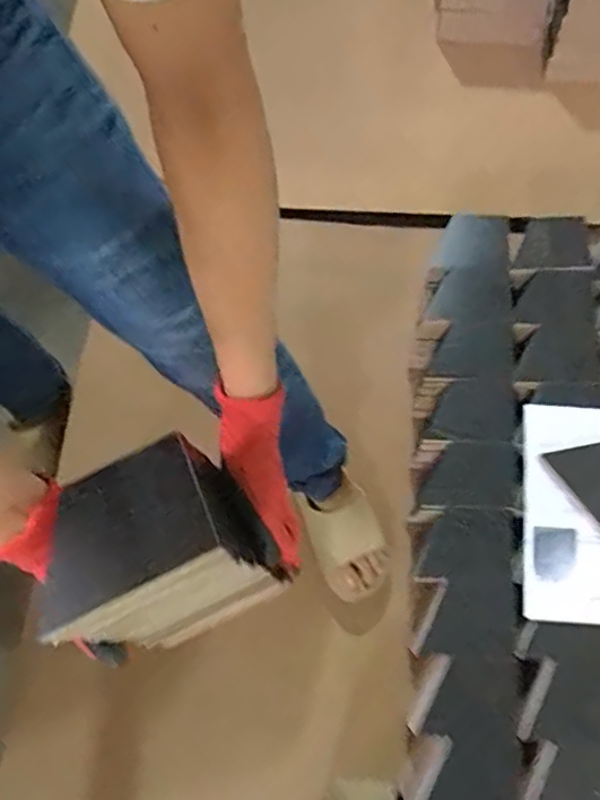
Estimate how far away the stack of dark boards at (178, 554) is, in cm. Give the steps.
Edge pixels: (37, 633), (261, 521)
Physical size ≈ 19.4 cm
Size in pixels = √((261 - 37)² + (633 - 521)²) = 250 px
Focal length ≈ 650 px
Distance from the camera = focal length · physical size / size in pixels = 650 · 19.4 / 250 = 50.4 cm
